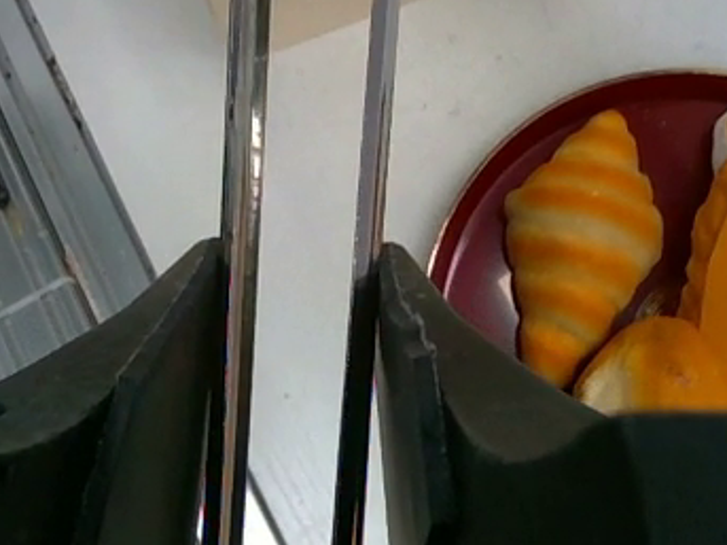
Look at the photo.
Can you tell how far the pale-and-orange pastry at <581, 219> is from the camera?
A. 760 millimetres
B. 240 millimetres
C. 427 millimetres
C
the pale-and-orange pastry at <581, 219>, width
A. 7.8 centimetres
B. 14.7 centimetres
A
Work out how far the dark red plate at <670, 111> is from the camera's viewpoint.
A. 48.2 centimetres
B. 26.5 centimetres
A
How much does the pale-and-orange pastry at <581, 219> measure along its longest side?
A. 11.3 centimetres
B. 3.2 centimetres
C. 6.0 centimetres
A
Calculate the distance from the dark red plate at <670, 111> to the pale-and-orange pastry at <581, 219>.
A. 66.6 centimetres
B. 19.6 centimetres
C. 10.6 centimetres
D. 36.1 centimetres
C
